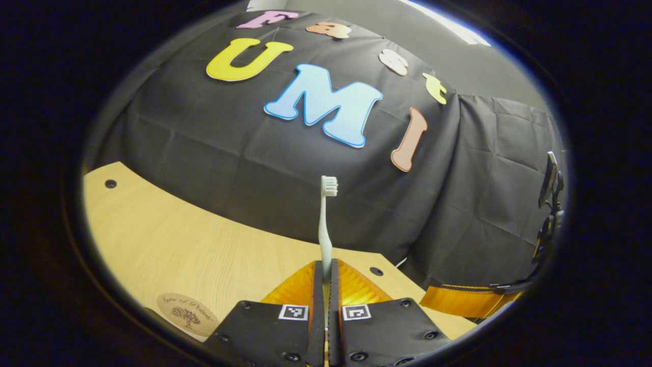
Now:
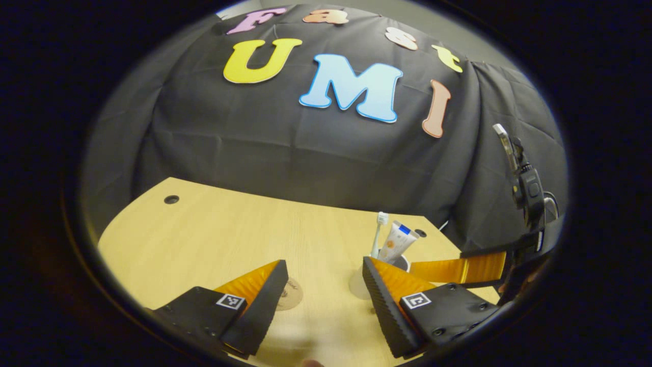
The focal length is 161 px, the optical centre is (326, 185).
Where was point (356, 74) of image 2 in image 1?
[333, 90]
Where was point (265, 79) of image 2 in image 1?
[240, 79]
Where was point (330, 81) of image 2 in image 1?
[303, 93]
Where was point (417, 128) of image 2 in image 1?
[385, 158]
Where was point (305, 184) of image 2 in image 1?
[247, 202]
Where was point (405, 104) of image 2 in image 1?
[377, 130]
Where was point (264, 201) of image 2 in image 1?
[195, 212]
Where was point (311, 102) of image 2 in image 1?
[276, 112]
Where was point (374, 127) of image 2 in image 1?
[337, 150]
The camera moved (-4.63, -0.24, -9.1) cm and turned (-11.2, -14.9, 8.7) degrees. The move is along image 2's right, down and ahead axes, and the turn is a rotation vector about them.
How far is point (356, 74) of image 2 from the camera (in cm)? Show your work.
Match in image 1: (333, 90)
Lens distortion: too large to triangulate
Depth by eye ≈ 54.3 cm
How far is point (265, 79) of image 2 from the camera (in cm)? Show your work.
Match in image 1: (240, 79)
Lens distortion: too large to triangulate
Depth by eye ≈ 55.1 cm
